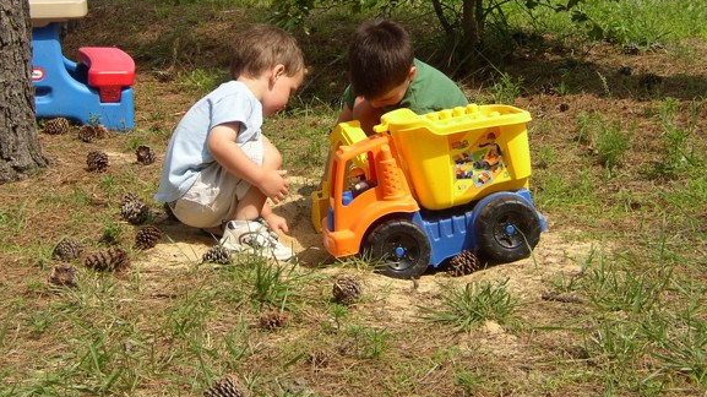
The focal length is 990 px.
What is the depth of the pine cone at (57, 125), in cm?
526.2
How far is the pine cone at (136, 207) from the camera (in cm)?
396.7
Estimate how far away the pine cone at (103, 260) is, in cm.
340.7
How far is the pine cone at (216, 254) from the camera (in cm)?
349.2
